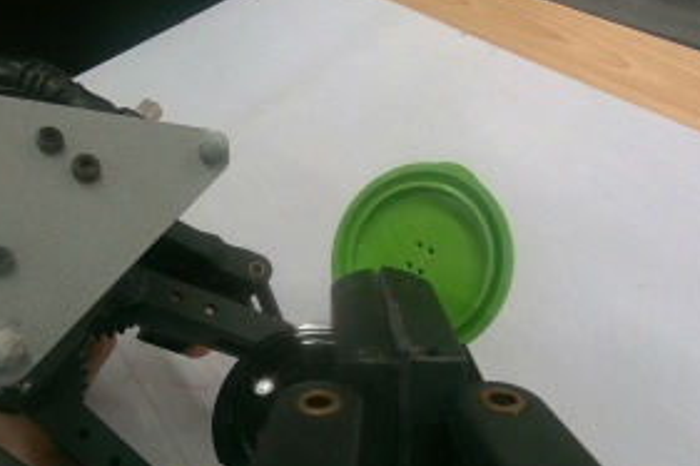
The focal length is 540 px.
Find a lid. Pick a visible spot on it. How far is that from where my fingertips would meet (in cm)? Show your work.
Where the fingertips would meet: pixel (370, 315), depth ≈ 11.2 cm
Lid: pixel (427, 228), depth ≈ 11.3 cm
Forward = object depth - fingertip depth = 11.3 - 11.2 = 0.1 cm
Right of the fingertips ≈ 1.2 cm
Down from the fingertips ≈ -1.8 cm
Total distance = √(forward² + right² + down²) = √(0.1² + 1.2² + (-1.8)²) = 2.2 cm
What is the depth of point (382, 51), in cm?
36.9
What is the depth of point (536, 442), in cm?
6.1
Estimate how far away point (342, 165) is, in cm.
30.6
